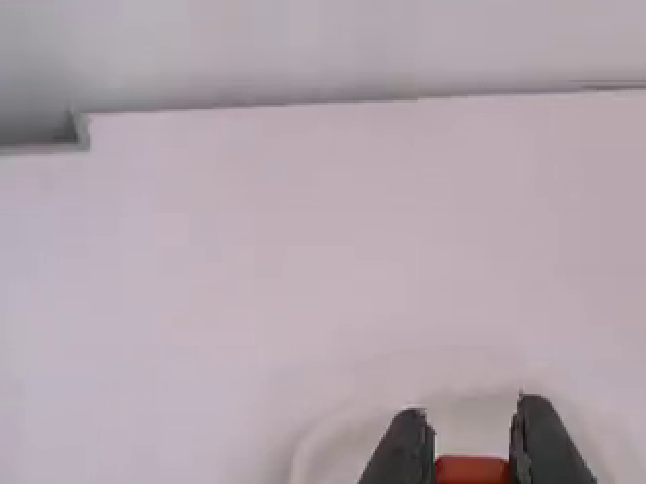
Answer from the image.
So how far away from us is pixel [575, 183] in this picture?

0.674 metres

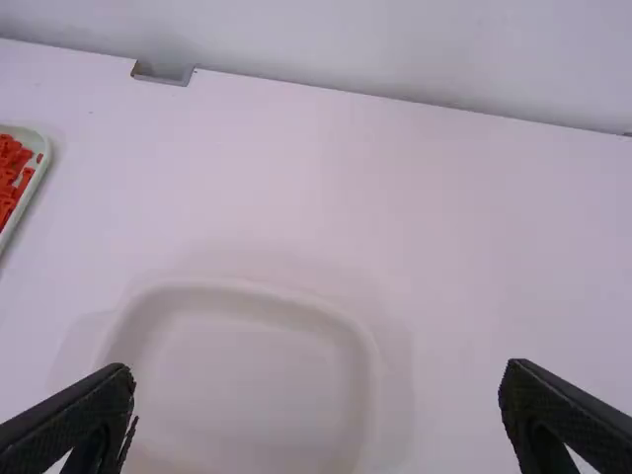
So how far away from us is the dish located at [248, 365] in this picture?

0.297 metres

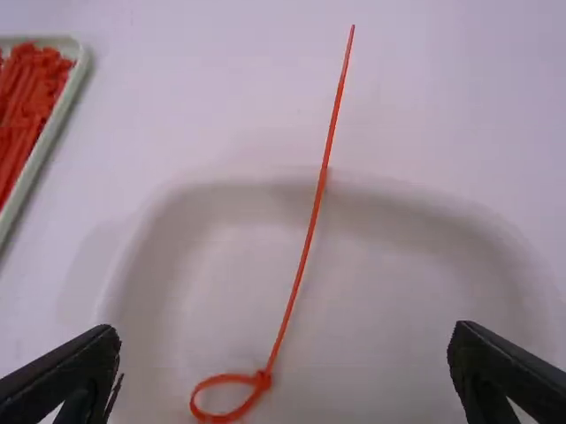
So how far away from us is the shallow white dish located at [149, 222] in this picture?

0.179 metres

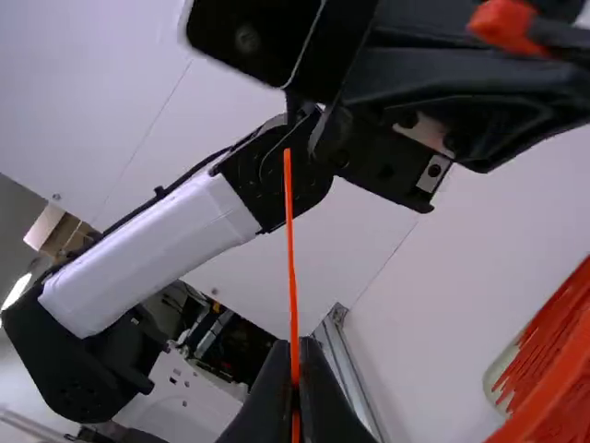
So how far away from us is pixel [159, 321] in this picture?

1.692 metres

